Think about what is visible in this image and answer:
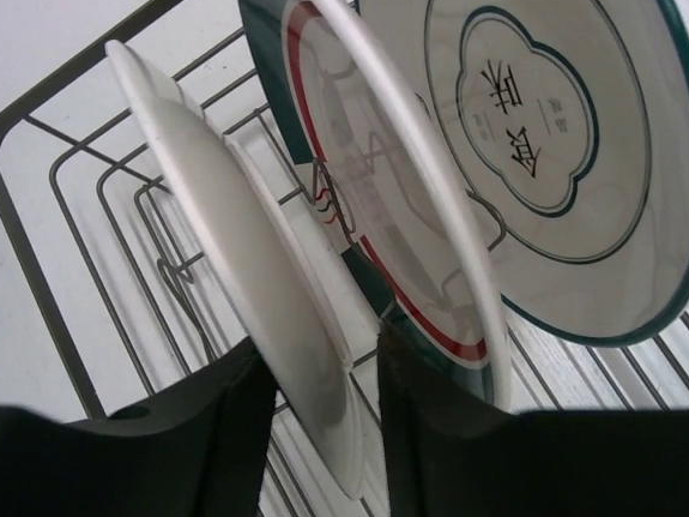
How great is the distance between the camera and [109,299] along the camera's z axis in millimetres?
334

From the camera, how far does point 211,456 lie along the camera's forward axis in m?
0.075

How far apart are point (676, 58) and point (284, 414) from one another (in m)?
0.268

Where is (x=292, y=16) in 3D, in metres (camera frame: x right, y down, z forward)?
(-0.020, -0.095, 0.188)

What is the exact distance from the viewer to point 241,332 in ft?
1.032

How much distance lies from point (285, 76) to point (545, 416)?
0.218 m

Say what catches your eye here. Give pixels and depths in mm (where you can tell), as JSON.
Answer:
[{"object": "teal-rimmed plate", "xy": [563, 139], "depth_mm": 177}, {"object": "pale grey-white plate", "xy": [205, 186]}]

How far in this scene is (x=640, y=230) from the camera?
0.151 m

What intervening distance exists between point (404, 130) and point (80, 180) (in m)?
0.332

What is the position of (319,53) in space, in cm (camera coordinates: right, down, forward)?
(-1.0, -8.4, 19.5)

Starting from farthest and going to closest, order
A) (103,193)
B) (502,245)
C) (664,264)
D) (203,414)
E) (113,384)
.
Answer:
1. (103,193)
2. (113,384)
3. (502,245)
4. (664,264)
5. (203,414)

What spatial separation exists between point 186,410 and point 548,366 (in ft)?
0.820

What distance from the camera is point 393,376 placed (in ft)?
0.318

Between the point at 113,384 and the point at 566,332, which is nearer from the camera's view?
the point at 566,332

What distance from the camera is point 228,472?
85 millimetres

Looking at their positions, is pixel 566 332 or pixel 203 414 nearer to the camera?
pixel 203 414

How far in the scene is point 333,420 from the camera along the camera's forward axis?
14.3 cm

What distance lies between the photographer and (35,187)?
364mm
